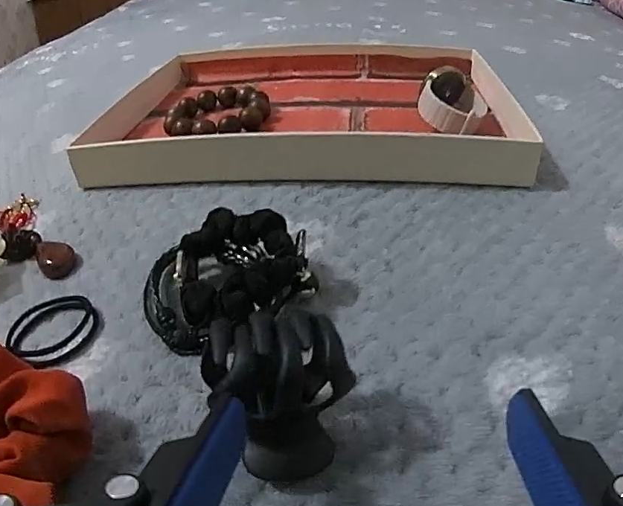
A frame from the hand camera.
Distance of the point at (33, 41) from the lens? [meters] Round it. 1.73
In terms of distance to the camera, which is greater: the point at (316, 207) or the point at (353, 338)? point at (316, 207)
Please report the distance between the lens and the point at (477, 146). [meters] Round it. 0.26
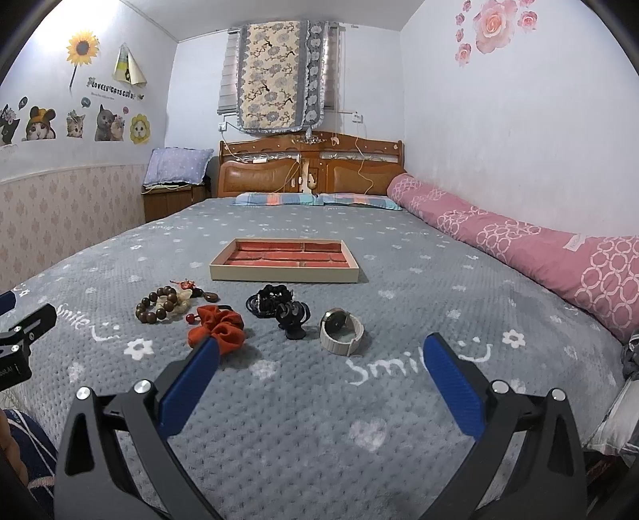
Distance of the point at (470, 150) from the lens? [meters] Round it. 1.14
In terms of distance to the camera, which is greater: the point at (317, 293) or the point at (215, 415)? point at (317, 293)
Please report the distance between the lens and the point at (361, 219). [meters] Round it. 1.34
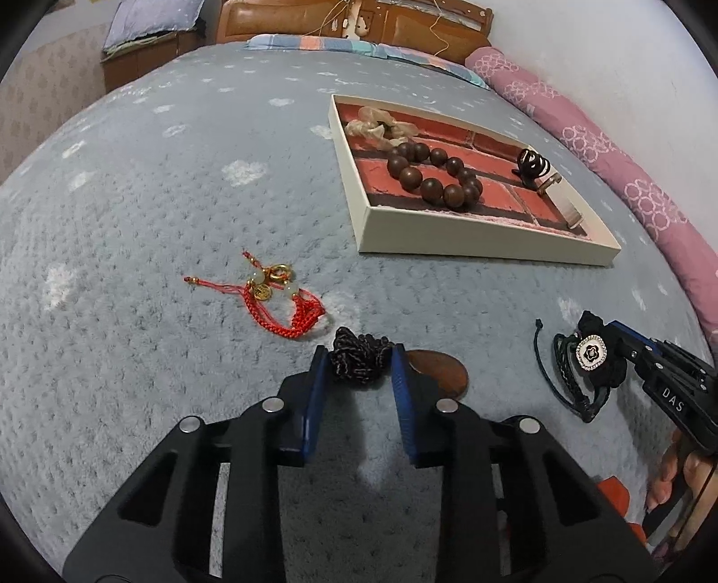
Distance of the point at (205, 294) from the lens? [meters] Round it. 0.13
In terms of distance to the camera, which is greater: the point at (182, 167) or the point at (210, 295)? point at (182, 167)
Please report the distance between the lens and the point at (418, 249). [meters] Round it. 0.17
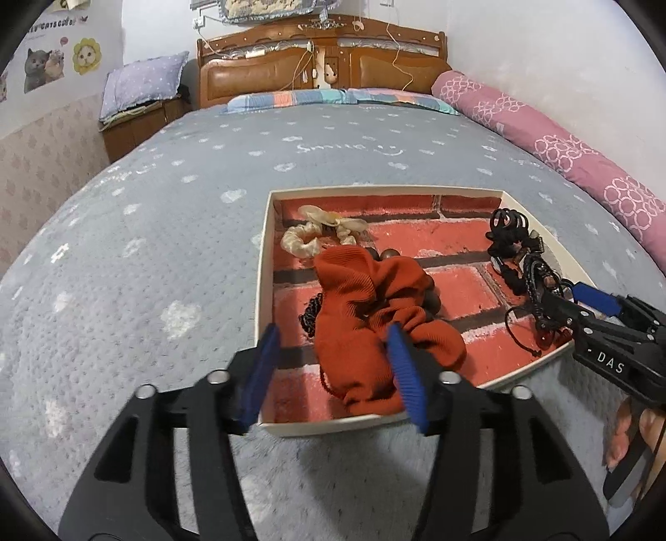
Distance of the point at (177, 147) from the lens? [meters] Round it. 0.62
In terms of distance to the camera, which is greater: the point at (299, 76) or the point at (487, 90)? point at (299, 76)
Please report the distance between the lens and the point at (374, 137). [meters] Round it. 0.60
